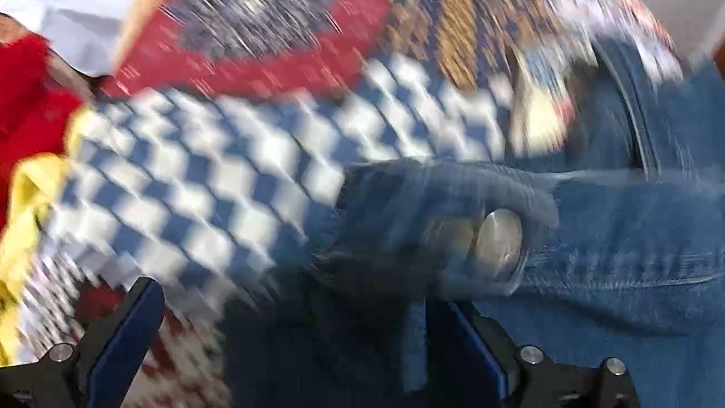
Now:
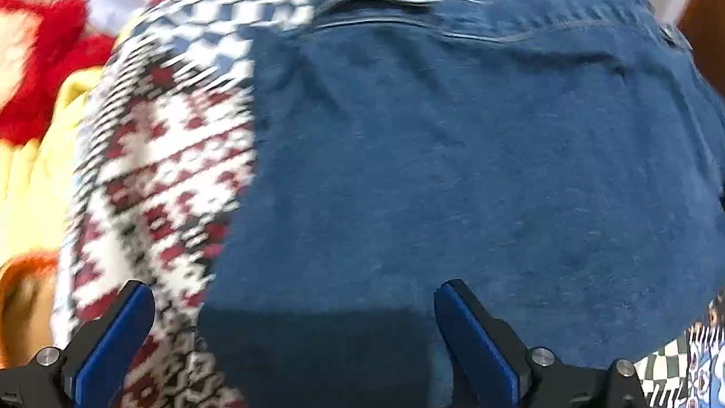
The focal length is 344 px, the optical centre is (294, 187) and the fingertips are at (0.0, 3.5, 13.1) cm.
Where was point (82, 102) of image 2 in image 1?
[32, 220]
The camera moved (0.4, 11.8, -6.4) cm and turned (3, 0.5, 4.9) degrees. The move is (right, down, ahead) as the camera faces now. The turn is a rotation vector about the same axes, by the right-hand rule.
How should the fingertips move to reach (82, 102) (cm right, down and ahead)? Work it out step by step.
Match in image 1: (32, 220)
Lens distortion: too large to triangulate
Depth ≈ 24.4 cm
Right of the camera ≈ -18.0 cm
Down from the camera ≈ -7.2 cm
Offset = (right, down, depth) - fingertips = (-18.0, -7.2, 24.4) - (0.0, 3.5, 13.1) = (-18.0, -10.7, 11.3) cm
Would closing now pinch that exact spot? no
